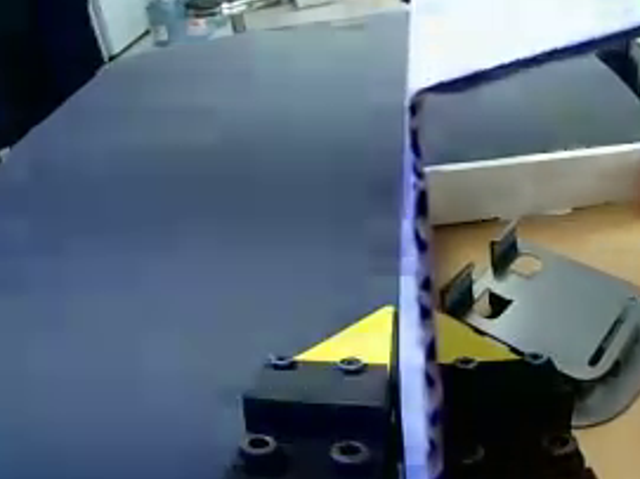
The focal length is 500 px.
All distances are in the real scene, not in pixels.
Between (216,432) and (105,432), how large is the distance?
61mm

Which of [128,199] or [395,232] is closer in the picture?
[395,232]

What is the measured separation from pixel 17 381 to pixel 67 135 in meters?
0.36

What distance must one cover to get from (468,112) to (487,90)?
41 mm

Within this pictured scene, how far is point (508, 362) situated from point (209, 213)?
285mm

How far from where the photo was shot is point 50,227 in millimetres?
377

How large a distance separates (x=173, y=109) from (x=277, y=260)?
297 mm

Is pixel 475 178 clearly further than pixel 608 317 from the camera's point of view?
Yes

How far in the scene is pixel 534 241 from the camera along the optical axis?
9.88 inches

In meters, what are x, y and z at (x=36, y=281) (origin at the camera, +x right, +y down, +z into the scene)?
(-0.208, 0.041, 0.325)

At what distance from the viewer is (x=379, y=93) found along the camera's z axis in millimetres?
437

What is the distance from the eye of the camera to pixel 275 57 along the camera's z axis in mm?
579

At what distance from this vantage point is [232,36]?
70.1 centimetres

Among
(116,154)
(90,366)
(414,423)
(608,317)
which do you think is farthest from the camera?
(116,154)

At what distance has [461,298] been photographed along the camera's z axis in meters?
0.21

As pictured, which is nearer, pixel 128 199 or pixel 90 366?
pixel 90 366

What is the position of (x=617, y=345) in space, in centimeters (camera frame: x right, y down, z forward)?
(11.4, 4.8, 17.1)

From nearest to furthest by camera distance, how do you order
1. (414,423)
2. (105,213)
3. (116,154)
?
(414,423) < (105,213) < (116,154)

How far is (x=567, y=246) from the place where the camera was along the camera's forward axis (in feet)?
0.79

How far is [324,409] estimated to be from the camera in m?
0.08

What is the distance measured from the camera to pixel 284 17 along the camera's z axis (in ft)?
11.91

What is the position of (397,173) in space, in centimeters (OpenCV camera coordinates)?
(5.3, -4.5, 33.2)

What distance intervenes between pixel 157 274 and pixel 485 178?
206 millimetres
